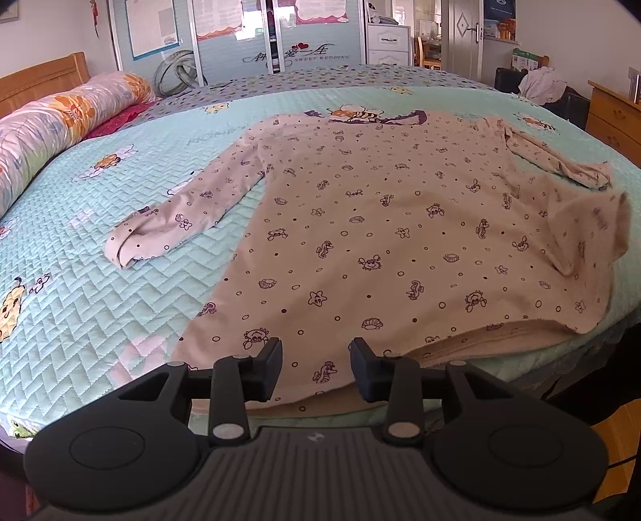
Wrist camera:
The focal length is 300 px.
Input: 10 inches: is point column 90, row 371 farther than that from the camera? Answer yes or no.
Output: No
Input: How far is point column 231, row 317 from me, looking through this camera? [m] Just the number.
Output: 0.191
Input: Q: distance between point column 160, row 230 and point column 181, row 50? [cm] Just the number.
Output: 247.5
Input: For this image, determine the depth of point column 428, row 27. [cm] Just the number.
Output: 332.8
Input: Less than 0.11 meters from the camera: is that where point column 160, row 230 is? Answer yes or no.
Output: No
